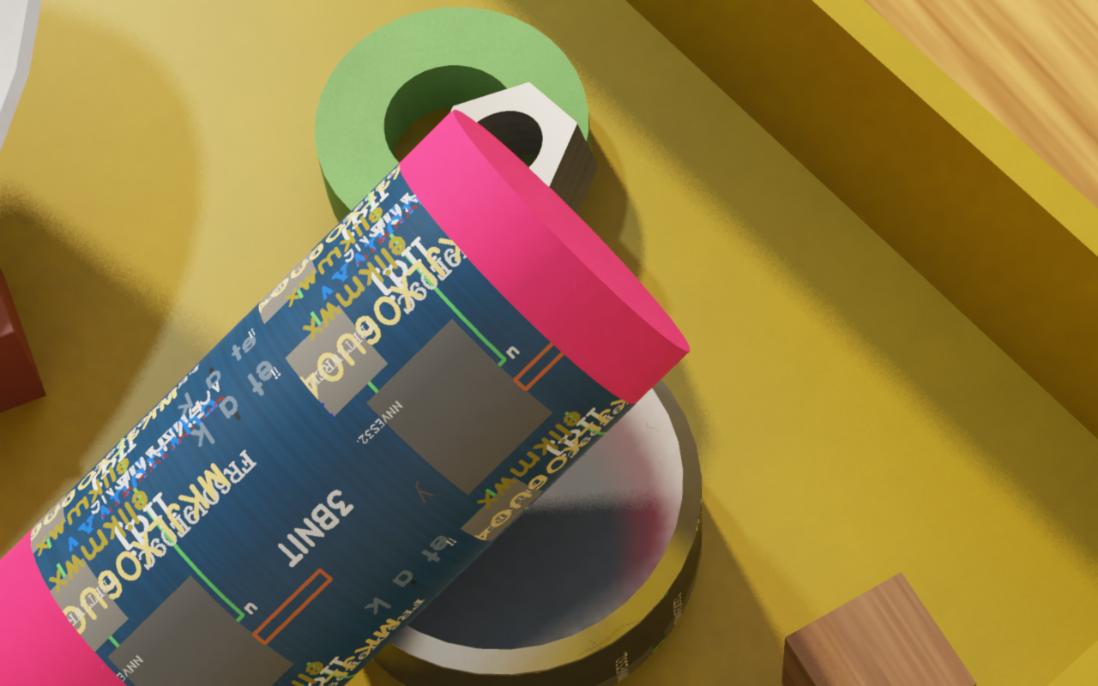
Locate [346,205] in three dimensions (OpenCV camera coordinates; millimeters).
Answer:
(-47, -32, 657)

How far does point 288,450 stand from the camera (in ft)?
1.758

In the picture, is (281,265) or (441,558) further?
(281,265)

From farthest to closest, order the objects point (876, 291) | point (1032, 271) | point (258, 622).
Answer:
point (876, 291), point (1032, 271), point (258, 622)

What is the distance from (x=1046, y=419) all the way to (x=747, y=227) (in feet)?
0.276

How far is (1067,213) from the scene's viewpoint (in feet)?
1.924

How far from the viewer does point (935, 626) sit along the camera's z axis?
0.594 metres

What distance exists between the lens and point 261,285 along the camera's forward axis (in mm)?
670

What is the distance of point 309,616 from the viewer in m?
0.543

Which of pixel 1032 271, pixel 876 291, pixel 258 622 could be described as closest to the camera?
pixel 258 622

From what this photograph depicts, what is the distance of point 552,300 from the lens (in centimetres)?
52.9

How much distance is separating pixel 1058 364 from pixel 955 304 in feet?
0.114

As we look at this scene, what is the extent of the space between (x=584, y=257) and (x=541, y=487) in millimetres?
49

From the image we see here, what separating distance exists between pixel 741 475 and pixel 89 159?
0.179 m

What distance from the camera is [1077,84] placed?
686 millimetres

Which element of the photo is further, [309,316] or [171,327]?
[171,327]

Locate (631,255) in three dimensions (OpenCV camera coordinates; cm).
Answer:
(2.0, -2.1, 66.9)

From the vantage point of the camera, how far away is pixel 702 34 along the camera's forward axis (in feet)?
2.214

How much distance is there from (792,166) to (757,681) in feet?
0.427

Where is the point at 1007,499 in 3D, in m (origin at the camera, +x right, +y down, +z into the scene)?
(0.103, 0.035, 0.637)

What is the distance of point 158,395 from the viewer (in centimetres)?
65.9

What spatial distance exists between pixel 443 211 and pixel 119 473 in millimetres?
84
